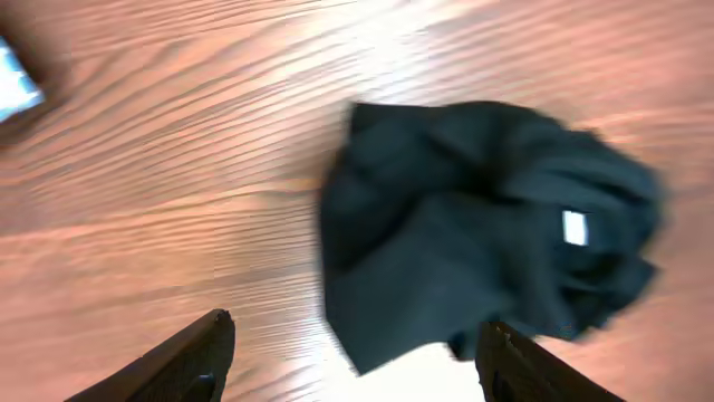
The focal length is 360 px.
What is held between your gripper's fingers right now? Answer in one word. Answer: Nothing
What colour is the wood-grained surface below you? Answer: Reddish brown
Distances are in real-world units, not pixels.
How far is the spot at pixel (269, 359) from the spot at pixel (58, 259)? Round it. Answer: Roughly 20 centimeters.
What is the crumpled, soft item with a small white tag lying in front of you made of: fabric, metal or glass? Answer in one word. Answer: Fabric
how far away is the spot at pixel (98, 321) from the black T-shirt near (480, 223)
Round it. Answer: Roughly 33 centimeters.
Can you tell how far the spot at pixel (58, 259) is from the camera? Round it. Answer: Roughly 30 centimeters.
Estimate the camera's range to the black T-shirt near (480, 223). Round it. Answer: Roughly 24 centimeters.
